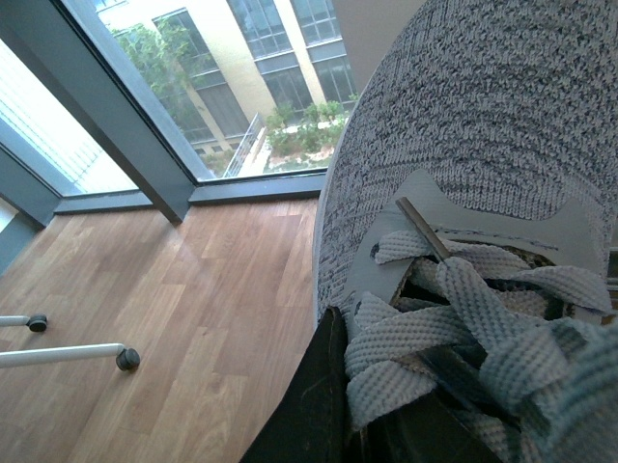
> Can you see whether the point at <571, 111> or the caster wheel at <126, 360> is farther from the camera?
The caster wheel at <126, 360>.
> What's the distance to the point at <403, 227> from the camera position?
87 mm.
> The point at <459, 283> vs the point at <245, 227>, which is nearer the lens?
The point at <459, 283>.
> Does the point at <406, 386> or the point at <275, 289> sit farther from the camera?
The point at <275, 289>.
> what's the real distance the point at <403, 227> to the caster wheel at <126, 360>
1080 mm.
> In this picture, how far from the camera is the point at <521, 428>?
68 mm.
